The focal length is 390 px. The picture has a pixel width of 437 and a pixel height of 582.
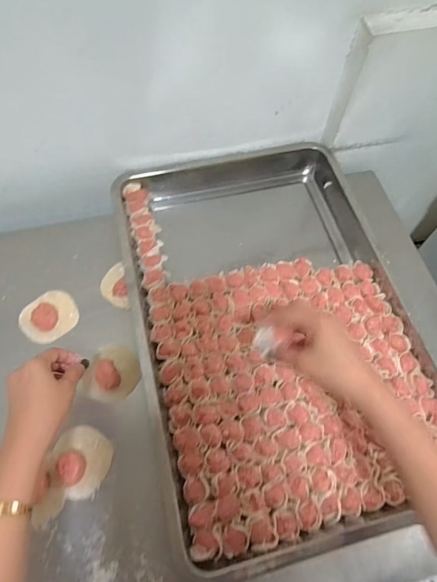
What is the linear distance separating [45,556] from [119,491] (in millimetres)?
102

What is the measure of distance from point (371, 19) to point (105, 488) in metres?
0.705

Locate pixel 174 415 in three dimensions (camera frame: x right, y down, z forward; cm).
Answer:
(-5.6, 15.8, 49.9)

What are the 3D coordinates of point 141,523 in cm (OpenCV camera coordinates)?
(-9.3, 28.0, 47.3)

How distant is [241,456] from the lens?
0.482 meters

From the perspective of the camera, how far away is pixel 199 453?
0.484 metres

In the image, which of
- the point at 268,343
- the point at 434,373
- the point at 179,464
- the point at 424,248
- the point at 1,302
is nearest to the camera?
the point at 268,343

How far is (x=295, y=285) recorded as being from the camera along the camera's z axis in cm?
59.4

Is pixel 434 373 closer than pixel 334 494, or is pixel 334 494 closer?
pixel 334 494

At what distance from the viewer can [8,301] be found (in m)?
0.598

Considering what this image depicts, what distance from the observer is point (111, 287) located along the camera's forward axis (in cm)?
60.6

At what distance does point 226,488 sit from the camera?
1.511 feet

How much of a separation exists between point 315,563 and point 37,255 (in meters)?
0.583

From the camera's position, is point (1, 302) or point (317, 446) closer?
point (317, 446)

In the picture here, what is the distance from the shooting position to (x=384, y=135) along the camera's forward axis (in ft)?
2.325

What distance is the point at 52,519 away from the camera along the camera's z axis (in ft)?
1.553

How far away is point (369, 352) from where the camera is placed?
0.548 m

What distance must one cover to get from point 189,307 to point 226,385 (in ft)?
0.410

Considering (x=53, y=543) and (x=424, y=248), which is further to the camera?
(x=424, y=248)

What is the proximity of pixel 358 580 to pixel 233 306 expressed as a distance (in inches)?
14.47

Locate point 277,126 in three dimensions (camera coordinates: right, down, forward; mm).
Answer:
(100, -282, 672)

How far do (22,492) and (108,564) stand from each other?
186mm

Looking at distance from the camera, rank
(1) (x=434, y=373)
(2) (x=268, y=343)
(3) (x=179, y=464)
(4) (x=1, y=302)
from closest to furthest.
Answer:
(2) (x=268, y=343) → (3) (x=179, y=464) → (1) (x=434, y=373) → (4) (x=1, y=302)
